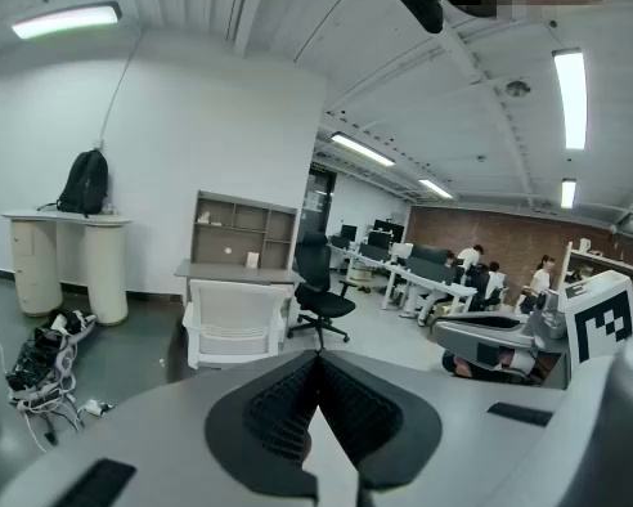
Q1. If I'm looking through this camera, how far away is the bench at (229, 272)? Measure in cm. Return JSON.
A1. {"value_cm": 150}

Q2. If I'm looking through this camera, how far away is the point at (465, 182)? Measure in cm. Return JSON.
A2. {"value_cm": 387}

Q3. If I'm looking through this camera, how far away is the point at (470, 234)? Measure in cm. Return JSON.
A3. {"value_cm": 465}

